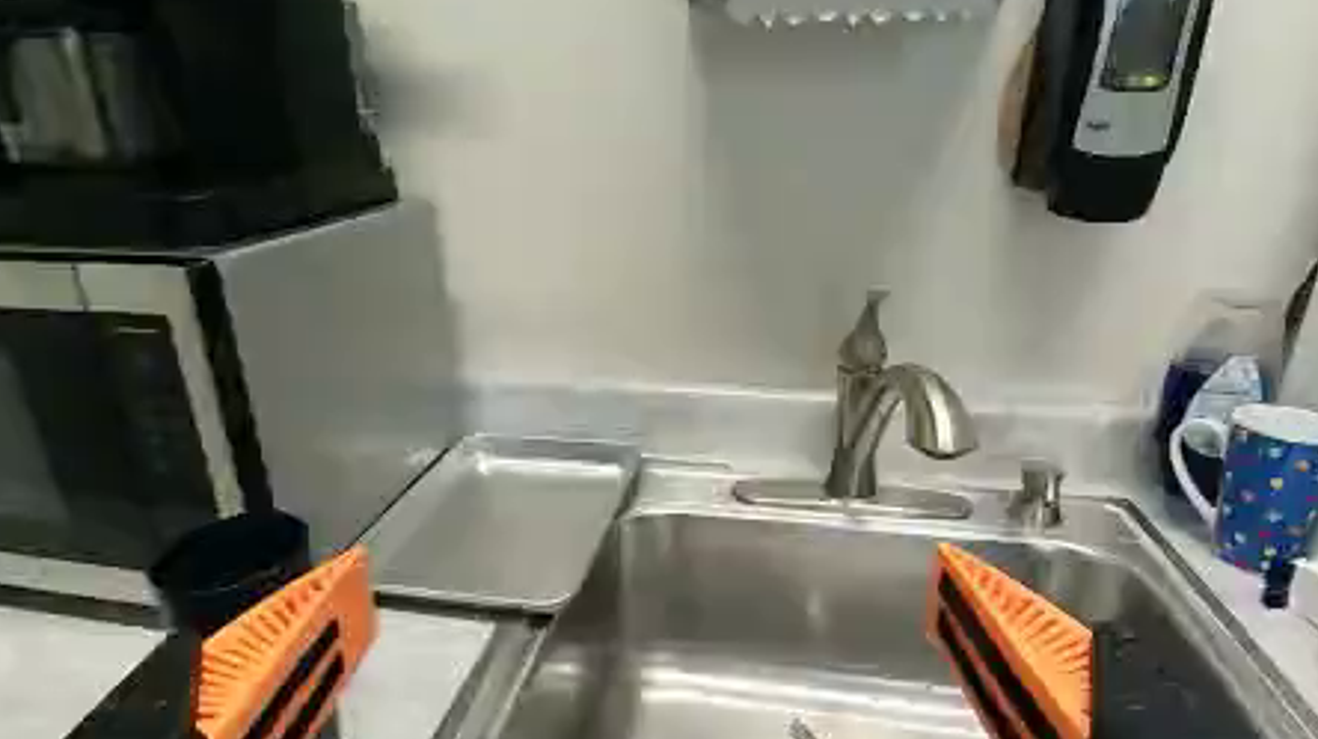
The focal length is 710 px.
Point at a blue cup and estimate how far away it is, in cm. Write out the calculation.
Location: (1280, 479)
Endpoints: (1215, 542), (1278, 408)
Size in pixels = √((1278 − 1215)² + (542 − 408)²) = 148 px
True size ≈ 13.7 cm
Distance = focal length × true size ÷ size in pixels = 710 × 13.7 ÷ 148 = 65.7 cm
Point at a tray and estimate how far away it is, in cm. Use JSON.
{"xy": [512, 532], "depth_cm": 71.3}
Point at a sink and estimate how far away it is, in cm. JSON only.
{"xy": [749, 612], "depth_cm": 75.2}
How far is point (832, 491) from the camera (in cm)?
76.7
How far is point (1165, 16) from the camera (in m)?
0.588
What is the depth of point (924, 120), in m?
0.724
